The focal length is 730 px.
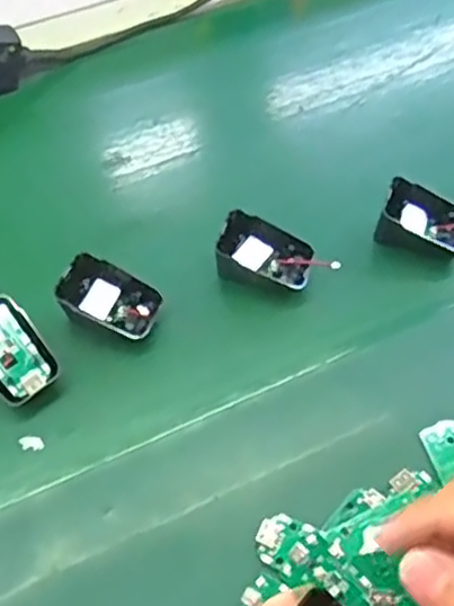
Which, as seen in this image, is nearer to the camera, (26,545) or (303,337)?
(26,545)

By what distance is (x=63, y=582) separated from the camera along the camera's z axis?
16.38 inches

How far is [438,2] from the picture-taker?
2.390ft

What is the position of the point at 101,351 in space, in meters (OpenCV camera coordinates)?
(-0.088, 0.035, 0.513)

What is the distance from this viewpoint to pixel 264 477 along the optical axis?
1.489ft

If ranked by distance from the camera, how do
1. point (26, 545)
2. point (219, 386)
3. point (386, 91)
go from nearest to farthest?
point (26, 545) < point (219, 386) < point (386, 91)

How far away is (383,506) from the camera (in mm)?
434

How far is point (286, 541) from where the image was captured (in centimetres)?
42.5

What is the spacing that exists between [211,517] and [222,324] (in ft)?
0.45

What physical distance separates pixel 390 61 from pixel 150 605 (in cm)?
52.0

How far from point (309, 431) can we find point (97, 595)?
0.16 metres

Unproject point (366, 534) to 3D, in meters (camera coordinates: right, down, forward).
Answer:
(0.078, 0.129, 0.415)

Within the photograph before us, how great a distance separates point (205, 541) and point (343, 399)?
0.12 metres

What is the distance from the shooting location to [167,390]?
499 mm

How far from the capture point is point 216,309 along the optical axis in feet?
1.73

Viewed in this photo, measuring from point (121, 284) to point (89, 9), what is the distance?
37.5 cm

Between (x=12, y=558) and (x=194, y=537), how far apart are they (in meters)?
0.10

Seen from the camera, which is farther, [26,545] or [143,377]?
[143,377]

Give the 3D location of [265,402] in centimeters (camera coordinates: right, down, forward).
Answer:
(2.5, 6.4, 47.4)

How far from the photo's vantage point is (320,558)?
1.355 feet

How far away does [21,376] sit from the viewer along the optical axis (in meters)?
0.47

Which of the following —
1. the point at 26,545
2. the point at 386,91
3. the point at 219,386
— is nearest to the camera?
the point at 26,545

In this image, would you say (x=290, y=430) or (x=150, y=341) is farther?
(x=150, y=341)
